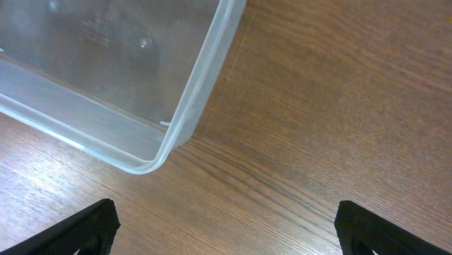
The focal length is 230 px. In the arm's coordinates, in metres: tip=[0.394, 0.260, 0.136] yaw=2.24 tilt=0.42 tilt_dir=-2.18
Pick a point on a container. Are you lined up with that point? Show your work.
Container: at (111, 62)
Going straight down, the gripper lands at: (241, 156)
Gap right in the picture ≈ -0.146 m
Gap up in the picture ≈ 0.100 m
Picture right, in the arm's axes = (cos(yaw), sin(yaw)) = (cos(2.24), sin(2.24)) = (-0.620, 0.784)
Picture up, in the arm's axes = (-sin(yaw), cos(yaw)) = (-0.784, -0.620)
Move = gap right * picture right + gap up * picture up = -0.146 * (-0.620, 0.784) + 0.100 * (-0.784, -0.620) = (0.012, -0.176) m
Goal = tip + move = (0.394, 0.260) + (0.012, -0.176) = (0.406, 0.084) m
Distance to move = sqrt(0.012^2 + (-0.176)^2) = 0.176 m
Lined up (within 0.02 m)? 0.176 >= 0.02, so no
